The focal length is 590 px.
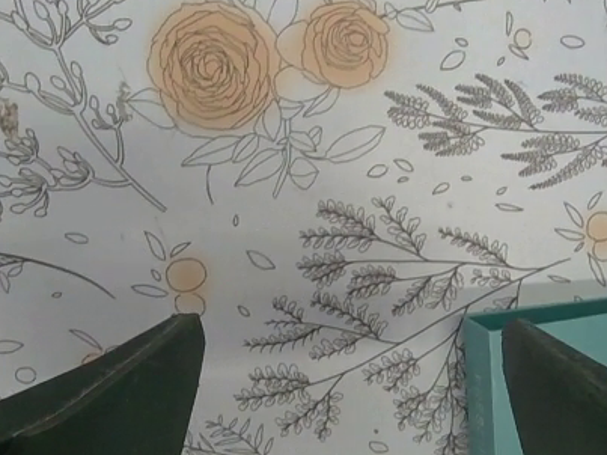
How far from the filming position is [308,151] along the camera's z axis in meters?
0.189

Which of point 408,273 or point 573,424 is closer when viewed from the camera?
point 573,424

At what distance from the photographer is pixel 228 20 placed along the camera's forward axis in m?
0.185

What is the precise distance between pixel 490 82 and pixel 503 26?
0.058 ft

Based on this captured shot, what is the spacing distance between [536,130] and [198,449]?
155mm

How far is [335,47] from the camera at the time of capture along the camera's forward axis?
18.6 cm

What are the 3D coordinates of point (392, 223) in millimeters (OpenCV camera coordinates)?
(29, -1, 192)

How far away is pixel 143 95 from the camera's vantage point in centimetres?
18.7

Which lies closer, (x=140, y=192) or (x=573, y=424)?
(x=573, y=424)

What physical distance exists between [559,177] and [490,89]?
0.122ft

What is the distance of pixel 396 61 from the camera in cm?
18.6

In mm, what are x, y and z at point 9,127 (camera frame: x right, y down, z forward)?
(-89, -30, 188)

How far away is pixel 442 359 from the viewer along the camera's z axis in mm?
197

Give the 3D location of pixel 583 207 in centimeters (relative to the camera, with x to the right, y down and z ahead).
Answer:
(9.4, -0.7, 19.1)

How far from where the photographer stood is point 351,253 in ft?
0.632

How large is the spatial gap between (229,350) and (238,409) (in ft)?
0.068

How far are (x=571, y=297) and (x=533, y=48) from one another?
0.084 meters

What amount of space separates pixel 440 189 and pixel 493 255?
29 millimetres

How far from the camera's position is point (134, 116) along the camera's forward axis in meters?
0.188

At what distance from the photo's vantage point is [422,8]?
0.606ft

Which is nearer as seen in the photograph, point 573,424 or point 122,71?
point 573,424
